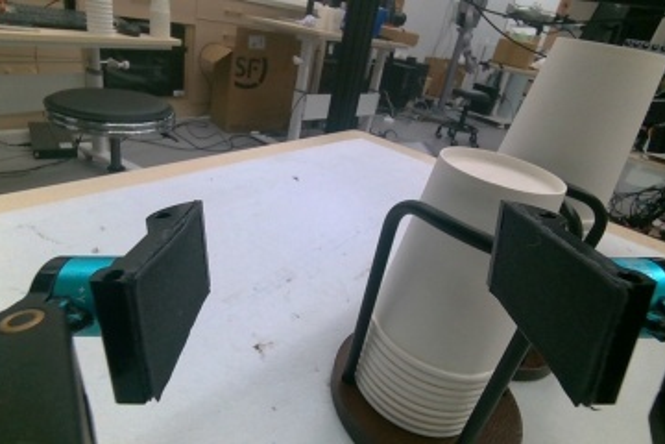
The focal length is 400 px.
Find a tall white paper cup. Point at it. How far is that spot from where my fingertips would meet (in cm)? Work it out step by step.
Where the fingertips would meet: at (350, 243), depth ≈ 11.2 cm
Tall white paper cup: at (579, 119), depth ≈ 20.6 cm
Ahead = object depth − fingertip depth = 20.6 − 11.2 = 9.4 cm
Right of the fingertips ≈ 12.8 cm
Down from the fingertips ≈ -5.9 cm
Total distance = √(ahead² + right² + down²) = √(9.4² + 12.8² + (-5.9)²) = 16.9 cm
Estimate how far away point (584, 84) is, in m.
0.20
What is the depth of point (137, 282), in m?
0.07
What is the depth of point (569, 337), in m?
0.07
